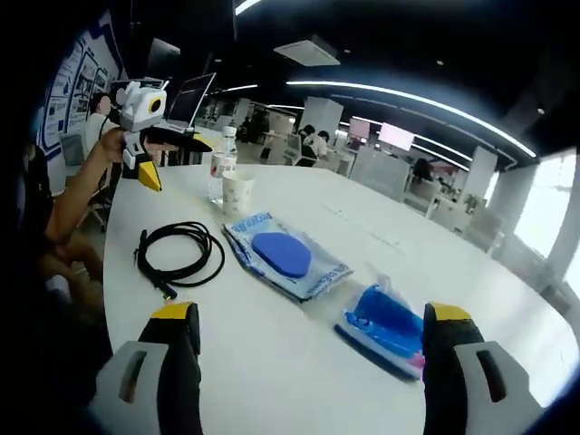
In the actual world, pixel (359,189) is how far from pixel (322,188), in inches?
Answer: About 10.5 in apart.
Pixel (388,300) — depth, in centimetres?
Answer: 19.9 cm from the camera.
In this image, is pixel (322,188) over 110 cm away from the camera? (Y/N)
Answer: N
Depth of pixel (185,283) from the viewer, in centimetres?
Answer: Pixel (185,283) sits about 20.3 cm away.
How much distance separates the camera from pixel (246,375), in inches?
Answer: 5.1 in or so.
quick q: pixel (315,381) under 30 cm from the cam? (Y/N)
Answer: Y
